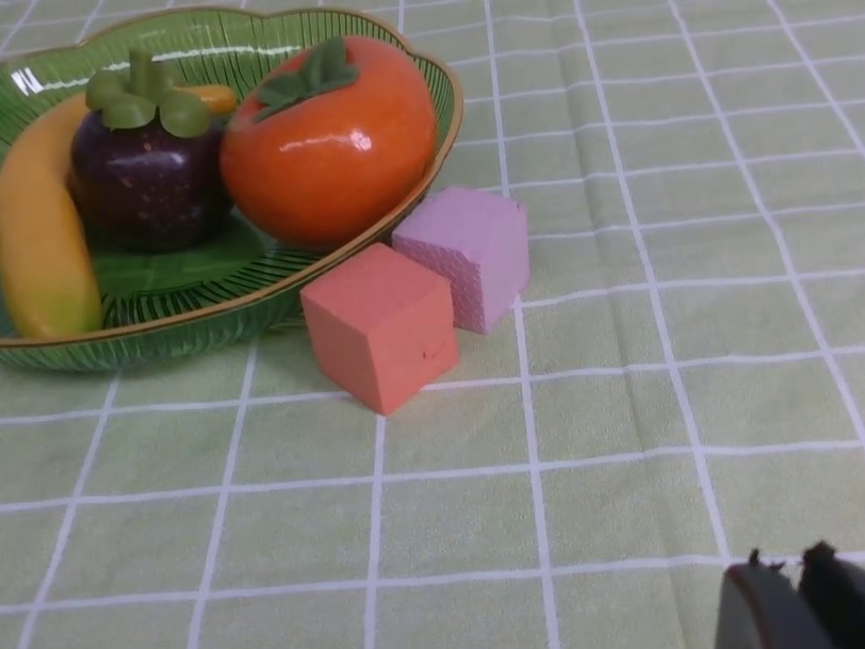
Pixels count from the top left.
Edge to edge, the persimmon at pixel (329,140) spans 8.0 centimeters.
